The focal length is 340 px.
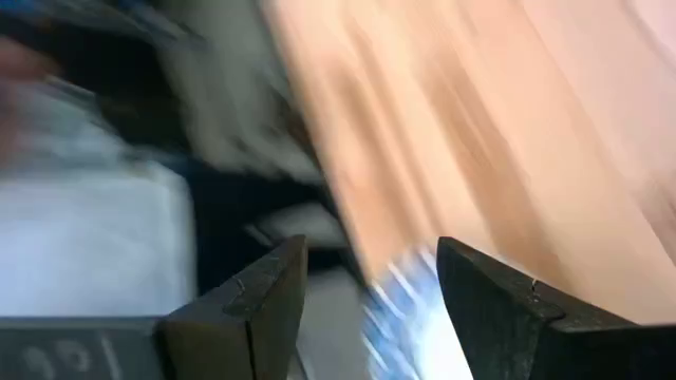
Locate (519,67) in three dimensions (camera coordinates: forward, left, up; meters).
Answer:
(0.234, -0.123, 0.086)

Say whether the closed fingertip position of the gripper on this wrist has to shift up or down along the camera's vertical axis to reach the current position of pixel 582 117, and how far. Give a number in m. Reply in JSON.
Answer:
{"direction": "up", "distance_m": 0.065}

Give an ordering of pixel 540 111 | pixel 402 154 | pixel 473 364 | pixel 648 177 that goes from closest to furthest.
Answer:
pixel 473 364, pixel 648 177, pixel 540 111, pixel 402 154

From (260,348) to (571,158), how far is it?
0.229 m

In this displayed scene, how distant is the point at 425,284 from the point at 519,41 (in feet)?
0.669

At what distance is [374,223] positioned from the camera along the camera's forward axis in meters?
0.344

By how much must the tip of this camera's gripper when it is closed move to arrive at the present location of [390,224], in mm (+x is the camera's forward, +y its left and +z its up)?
(220, -37, -13)

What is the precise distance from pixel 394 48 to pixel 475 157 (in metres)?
0.125

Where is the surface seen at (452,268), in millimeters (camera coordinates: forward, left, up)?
(94, -31, -21)

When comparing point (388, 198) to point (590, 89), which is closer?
point (590, 89)

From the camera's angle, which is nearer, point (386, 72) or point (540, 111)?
point (540, 111)

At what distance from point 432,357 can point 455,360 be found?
23 millimetres

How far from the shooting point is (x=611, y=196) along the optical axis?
203 millimetres

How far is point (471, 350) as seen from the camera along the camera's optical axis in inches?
3.33

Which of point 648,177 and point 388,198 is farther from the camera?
point 388,198

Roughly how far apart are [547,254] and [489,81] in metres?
0.130

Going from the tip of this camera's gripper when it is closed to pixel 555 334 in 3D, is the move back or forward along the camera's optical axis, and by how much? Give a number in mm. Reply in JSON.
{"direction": "back", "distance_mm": 53}

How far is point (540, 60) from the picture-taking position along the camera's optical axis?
0.736 ft

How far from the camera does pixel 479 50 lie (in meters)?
0.252

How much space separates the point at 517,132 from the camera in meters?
0.239

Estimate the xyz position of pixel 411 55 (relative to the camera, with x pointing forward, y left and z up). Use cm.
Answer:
(29.4, -6.1, 11.8)

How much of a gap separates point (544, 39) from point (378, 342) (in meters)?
0.281

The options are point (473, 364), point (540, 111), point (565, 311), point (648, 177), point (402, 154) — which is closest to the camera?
point (565, 311)

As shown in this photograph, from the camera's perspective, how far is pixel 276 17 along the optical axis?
0.423 m

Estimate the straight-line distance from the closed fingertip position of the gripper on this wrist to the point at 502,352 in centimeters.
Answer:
4.7

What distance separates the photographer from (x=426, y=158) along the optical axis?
294 mm

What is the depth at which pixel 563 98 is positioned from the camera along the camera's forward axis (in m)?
0.217
